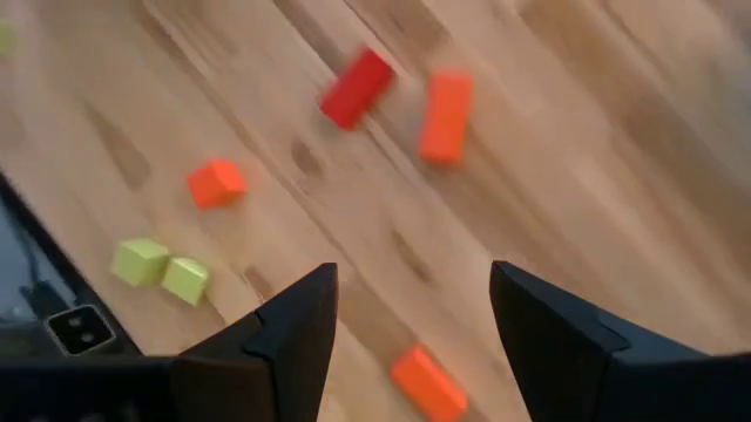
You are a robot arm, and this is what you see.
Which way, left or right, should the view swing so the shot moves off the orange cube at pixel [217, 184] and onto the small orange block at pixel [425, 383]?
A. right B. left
A
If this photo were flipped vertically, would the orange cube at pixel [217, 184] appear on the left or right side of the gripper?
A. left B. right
A
